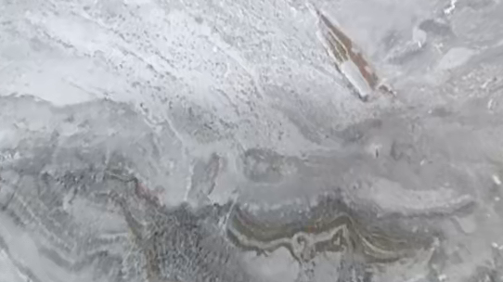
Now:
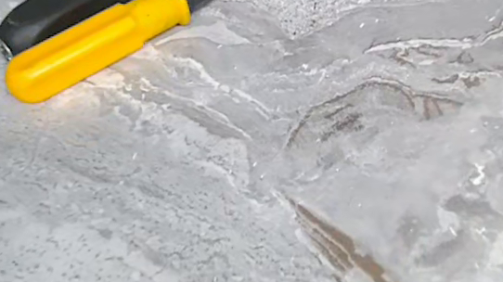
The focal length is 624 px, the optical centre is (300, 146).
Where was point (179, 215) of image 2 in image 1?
[245, 12]
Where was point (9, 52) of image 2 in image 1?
out of view
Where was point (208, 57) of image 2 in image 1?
out of view
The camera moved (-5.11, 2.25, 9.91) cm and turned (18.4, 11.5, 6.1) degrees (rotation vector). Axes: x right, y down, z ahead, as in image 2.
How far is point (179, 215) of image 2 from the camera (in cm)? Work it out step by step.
Match in image 1: (245, 12)
Lens distortion: small, but non-square pixels can throw off triangulation
Estimated depth ≈ 20.2 cm
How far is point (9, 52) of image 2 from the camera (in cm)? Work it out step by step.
Match in image 1: out of view, so can't triangulate
Estimated depth ≈ 24.0 cm
